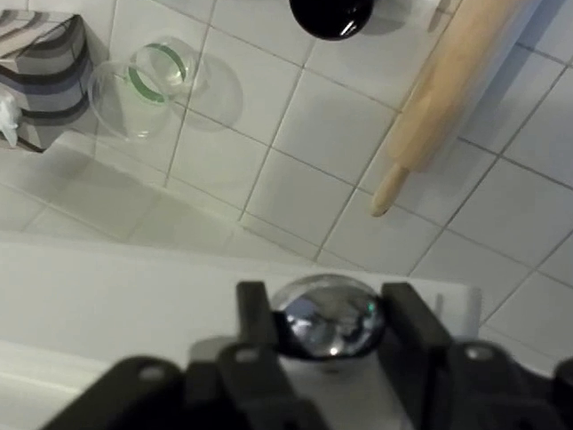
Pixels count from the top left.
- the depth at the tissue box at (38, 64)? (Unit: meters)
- 0.696 metres
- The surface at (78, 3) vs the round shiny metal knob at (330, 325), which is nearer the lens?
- the round shiny metal knob at (330, 325)
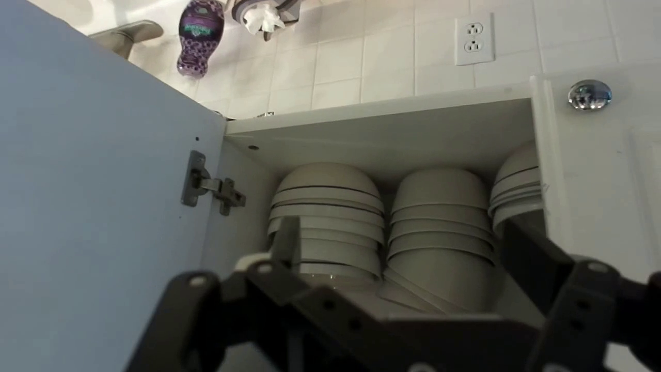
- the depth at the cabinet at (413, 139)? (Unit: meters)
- 0.437 metres
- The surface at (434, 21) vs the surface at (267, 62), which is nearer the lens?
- the surface at (434, 21)
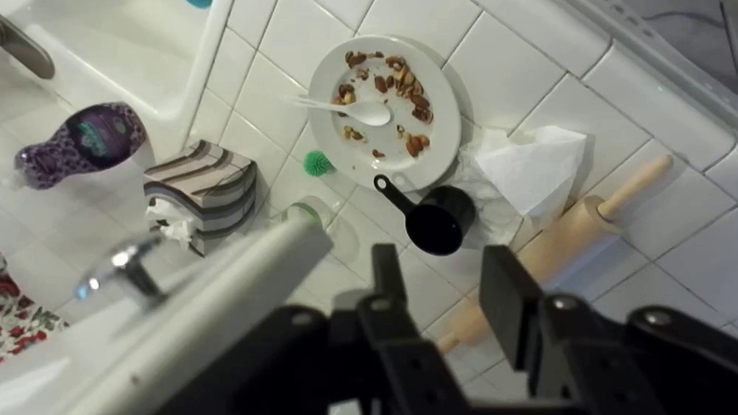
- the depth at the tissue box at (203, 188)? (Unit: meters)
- 0.771 metres
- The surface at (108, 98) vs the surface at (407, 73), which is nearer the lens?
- the surface at (407, 73)
